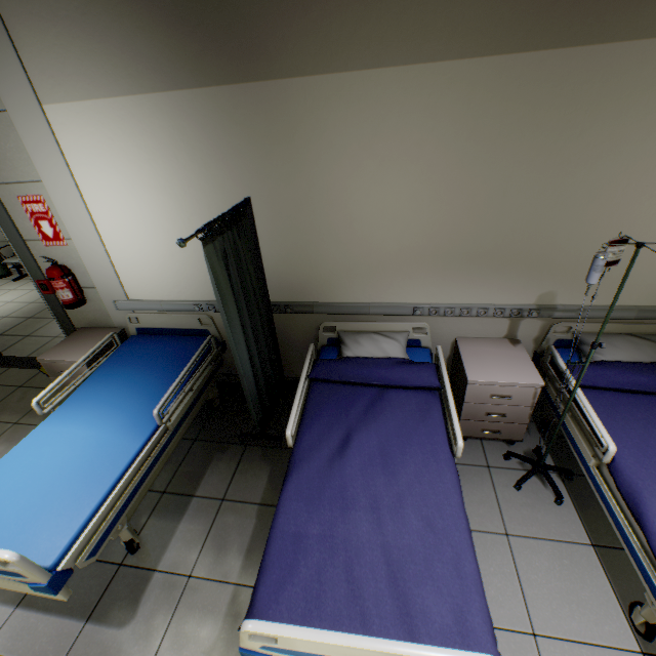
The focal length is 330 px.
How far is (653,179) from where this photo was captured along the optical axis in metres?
2.06

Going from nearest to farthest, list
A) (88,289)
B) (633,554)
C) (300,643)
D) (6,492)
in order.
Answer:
(300,643) < (633,554) < (6,492) < (88,289)

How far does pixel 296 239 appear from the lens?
8.67 ft

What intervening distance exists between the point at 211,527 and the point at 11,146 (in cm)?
332

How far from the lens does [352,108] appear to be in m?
2.11

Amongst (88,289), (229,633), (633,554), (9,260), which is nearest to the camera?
(633,554)

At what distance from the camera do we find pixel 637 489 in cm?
173

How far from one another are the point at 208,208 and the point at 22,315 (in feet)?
16.5

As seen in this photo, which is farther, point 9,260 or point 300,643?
point 9,260

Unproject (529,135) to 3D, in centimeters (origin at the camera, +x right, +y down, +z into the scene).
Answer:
(125, -119, 204)

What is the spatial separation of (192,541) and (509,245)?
3.08m

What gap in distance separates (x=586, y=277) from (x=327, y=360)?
1.74 m

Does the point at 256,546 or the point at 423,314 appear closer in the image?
the point at 256,546

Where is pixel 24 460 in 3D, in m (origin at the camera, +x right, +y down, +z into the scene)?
(-2.07, 0.90, 2.23)

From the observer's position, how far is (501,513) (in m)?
2.27

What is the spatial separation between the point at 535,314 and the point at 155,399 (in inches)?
122

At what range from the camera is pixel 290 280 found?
2.85 metres

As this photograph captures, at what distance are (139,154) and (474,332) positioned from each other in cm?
303

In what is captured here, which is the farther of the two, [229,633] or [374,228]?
[374,228]

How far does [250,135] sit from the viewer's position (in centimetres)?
229

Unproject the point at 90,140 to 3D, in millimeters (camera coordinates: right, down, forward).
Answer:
(-1793, -1414, 2479)

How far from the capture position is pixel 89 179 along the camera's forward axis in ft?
8.68

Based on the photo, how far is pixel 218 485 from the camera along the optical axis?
260 cm
